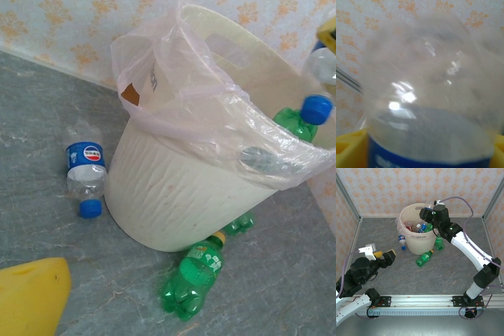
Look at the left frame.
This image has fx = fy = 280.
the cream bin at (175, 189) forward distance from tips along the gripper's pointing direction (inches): 8.7
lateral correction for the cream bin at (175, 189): left
